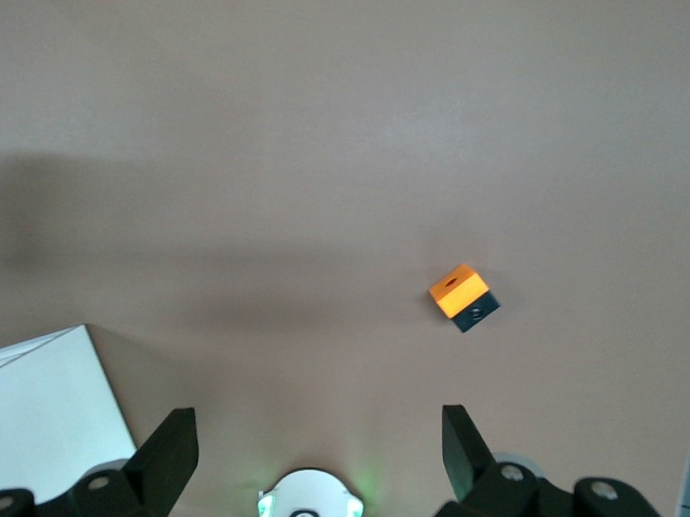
- orange block position in the image: (464, 298)
- depth to the surface at (661, 492): 75.3 cm
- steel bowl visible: no
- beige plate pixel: not in this picture
